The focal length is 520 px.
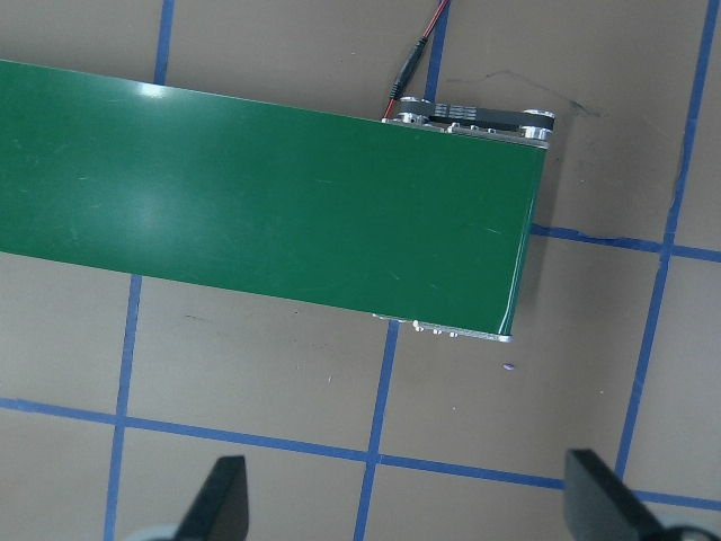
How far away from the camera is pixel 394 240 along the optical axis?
0.41 m

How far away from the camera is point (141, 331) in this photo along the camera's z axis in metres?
0.49

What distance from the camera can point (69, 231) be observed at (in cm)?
40.9

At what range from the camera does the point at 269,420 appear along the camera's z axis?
19.63 inches

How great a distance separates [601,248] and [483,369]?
15.5cm

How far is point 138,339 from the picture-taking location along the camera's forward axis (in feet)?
1.61

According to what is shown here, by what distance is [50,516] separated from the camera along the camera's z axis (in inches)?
20.09

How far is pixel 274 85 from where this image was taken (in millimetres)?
467

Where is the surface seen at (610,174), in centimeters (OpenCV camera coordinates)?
(22.3, -8.7, 47.3)

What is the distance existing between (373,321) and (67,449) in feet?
1.06

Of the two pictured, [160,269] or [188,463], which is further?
[188,463]

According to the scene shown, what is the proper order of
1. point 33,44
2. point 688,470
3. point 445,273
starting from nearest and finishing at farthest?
point 445,273, point 33,44, point 688,470

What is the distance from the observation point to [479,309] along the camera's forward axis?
1.357 ft

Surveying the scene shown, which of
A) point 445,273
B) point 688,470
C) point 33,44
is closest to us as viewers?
point 445,273

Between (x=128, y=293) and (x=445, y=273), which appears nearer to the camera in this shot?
(x=445, y=273)

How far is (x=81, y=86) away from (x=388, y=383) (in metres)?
0.36

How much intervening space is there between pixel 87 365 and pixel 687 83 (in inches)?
24.06

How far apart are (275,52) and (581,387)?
0.42 meters

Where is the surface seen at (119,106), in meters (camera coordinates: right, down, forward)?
(-0.187, -0.125, 0.398)

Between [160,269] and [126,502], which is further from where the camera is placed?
[126,502]

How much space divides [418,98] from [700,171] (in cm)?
26.5

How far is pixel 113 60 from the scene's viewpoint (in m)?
0.47

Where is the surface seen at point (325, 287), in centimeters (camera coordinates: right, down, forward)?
(-3.2, 1.4, 41.0)
